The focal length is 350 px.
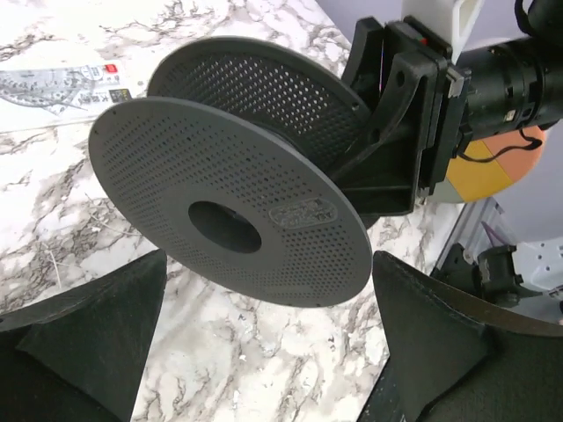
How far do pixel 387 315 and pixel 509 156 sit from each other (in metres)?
0.507

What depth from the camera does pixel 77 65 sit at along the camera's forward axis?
1.412 ft

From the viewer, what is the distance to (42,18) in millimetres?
431

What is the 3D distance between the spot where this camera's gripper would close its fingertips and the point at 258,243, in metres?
0.093

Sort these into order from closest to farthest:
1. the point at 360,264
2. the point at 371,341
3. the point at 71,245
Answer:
the point at 360,264 < the point at 71,245 < the point at 371,341

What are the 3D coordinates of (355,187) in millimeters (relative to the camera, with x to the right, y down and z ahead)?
(46, -18, 221)

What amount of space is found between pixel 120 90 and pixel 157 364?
13.37 inches

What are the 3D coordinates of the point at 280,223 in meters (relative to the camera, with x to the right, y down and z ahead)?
(-0.002, 0.005, 0.203)

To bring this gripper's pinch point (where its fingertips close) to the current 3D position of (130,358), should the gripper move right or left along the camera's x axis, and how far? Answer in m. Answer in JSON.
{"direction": "left", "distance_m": 0.044}

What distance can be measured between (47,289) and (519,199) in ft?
2.910

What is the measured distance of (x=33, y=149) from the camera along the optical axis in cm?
37.6

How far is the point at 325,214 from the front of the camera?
180 millimetres

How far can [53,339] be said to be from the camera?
7.5cm

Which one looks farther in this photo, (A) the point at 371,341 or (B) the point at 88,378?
(A) the point at 371,341

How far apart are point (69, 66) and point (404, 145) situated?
42.9 cm

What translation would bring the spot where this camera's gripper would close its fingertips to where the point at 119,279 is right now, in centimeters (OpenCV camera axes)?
(-4.5, 0.1, -4.2)

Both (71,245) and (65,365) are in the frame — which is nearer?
(65,365)

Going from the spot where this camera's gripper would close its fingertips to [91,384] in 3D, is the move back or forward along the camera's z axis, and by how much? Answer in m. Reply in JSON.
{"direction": "back", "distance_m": 0.059}

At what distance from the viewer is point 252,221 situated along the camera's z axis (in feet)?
0.697

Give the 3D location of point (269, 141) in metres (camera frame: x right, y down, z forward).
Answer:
(-0.007, -0.034, 0.158)

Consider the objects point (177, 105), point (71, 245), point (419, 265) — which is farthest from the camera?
point (419, 265)

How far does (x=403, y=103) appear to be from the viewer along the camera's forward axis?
0.563 feet

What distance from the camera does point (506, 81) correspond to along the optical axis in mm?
197

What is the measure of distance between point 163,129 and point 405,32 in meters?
0.140

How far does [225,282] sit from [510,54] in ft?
0.842

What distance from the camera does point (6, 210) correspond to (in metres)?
0.345

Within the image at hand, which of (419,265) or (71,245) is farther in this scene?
(419,265)
